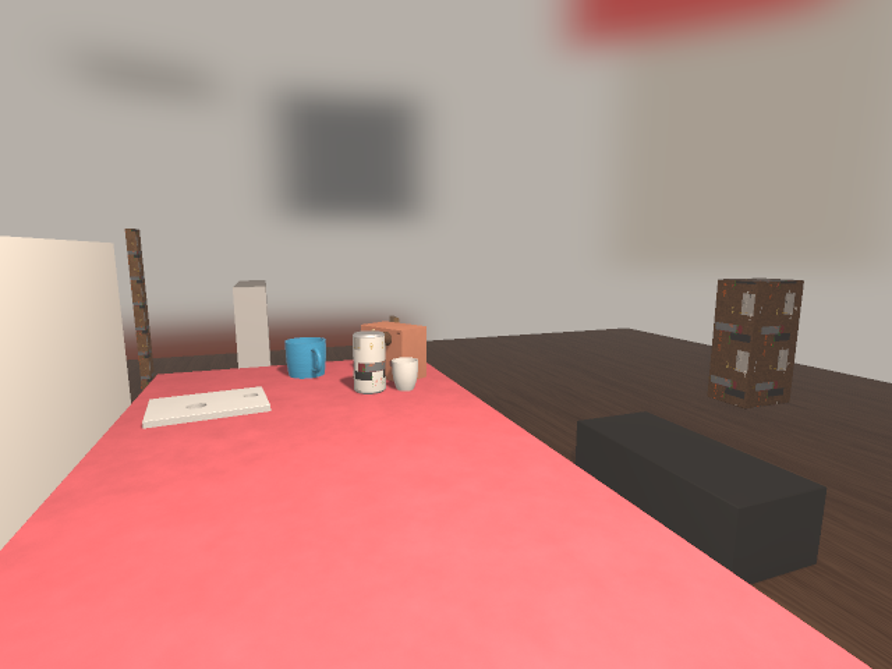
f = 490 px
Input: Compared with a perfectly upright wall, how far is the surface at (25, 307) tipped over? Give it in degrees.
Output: 0
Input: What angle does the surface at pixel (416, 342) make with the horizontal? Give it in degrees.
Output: 90
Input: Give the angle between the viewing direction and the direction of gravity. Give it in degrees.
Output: 80
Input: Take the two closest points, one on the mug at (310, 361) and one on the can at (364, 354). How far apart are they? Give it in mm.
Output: 102
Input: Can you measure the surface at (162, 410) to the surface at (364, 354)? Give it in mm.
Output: 367
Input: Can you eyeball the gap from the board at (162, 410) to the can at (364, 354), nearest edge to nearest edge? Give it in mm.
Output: 171
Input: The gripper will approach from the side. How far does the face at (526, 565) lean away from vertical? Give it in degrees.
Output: 90
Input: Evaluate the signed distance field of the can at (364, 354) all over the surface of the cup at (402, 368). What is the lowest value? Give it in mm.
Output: 14
